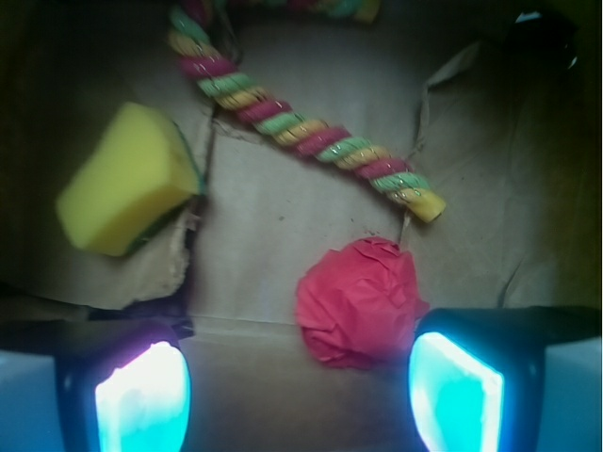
At which pixel can you see a yellow sponge, and how far away, in centimeters?
(x=127, y=180), 11.7 cm

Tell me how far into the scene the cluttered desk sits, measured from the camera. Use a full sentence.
I'd need a view that shows the cluttered desk, and this one doesn't.

Find the red paper and give the pixel.
(x=358, y=299)

